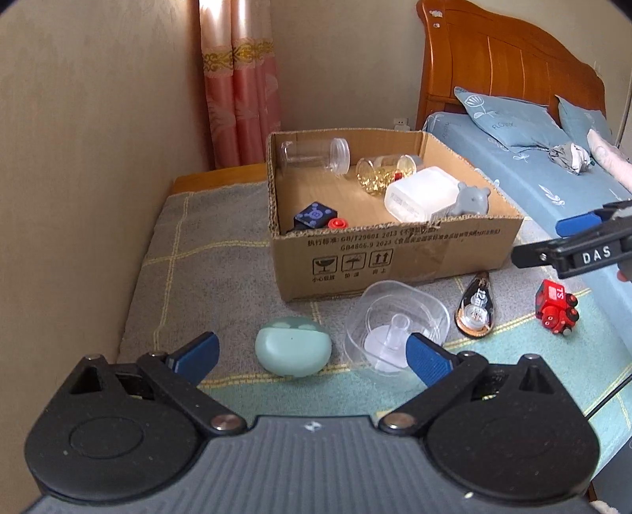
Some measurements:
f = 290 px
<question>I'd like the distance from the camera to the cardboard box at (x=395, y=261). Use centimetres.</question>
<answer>25.3cm.</answer>
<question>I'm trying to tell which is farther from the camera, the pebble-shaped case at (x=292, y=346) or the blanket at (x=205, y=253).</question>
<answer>The blanket.</answer>
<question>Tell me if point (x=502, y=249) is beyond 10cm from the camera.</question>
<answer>Yes.</answer>
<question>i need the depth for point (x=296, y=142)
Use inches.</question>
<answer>15.5in.</answer>
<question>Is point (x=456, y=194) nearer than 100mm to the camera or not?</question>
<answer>No.</answer>
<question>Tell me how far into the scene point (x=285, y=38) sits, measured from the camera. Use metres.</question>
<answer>1.028m.</answer>
